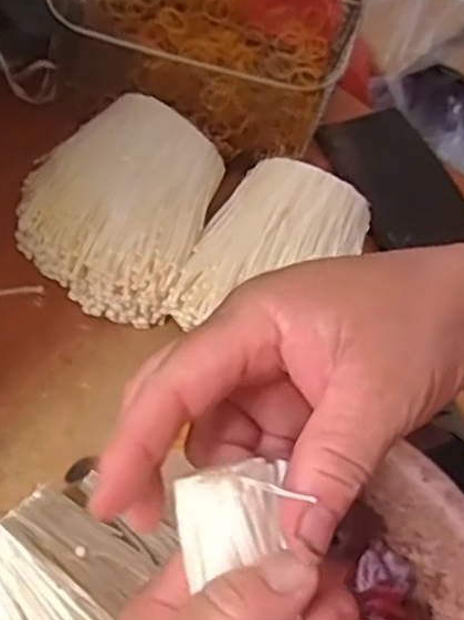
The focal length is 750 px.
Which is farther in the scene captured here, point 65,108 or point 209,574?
point 65,108

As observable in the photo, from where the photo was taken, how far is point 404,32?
0.741m

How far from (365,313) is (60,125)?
397mm

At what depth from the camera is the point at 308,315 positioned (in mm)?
244

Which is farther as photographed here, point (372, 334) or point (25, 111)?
point (25, 111)

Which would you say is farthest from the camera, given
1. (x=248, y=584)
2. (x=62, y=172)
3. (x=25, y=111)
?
(x=25, y=111)

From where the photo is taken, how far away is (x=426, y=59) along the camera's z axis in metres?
0.754

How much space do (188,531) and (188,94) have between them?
0.418 m

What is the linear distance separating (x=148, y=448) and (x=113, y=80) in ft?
1.405

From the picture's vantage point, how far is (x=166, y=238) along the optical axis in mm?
494

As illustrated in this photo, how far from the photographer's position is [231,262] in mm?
476

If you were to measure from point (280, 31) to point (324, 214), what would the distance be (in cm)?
23.3

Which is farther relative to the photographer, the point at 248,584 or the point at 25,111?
the point at 25,111

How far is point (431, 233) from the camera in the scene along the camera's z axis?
591 millimetres

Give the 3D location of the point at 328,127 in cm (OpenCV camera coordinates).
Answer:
(7.4, -14.3, 62.0)

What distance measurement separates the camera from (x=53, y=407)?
485 mm

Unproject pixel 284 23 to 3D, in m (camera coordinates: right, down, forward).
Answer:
(0.041, -0.236, 0.651)

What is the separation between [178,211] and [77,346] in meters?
0.113

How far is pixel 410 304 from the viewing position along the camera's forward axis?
0.821ft

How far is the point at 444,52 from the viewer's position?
763mm

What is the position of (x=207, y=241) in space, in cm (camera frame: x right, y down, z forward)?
(-1.8, -4.5, 50.9)

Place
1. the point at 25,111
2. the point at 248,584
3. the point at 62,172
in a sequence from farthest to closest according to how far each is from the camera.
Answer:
the point at 25,111 → the point at 62,172 → the point at 248,584

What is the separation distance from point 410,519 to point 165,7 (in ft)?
1.543
